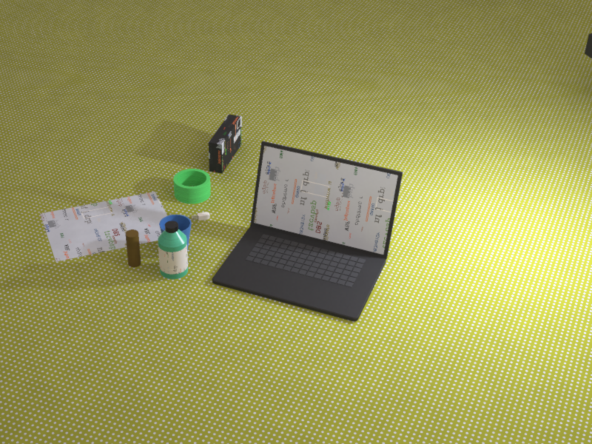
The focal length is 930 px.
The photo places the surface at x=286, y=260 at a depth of 218 cm.
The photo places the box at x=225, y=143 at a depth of 248 cm.
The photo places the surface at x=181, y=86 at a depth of 292 cm.
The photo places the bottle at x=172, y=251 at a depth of 209 cm.
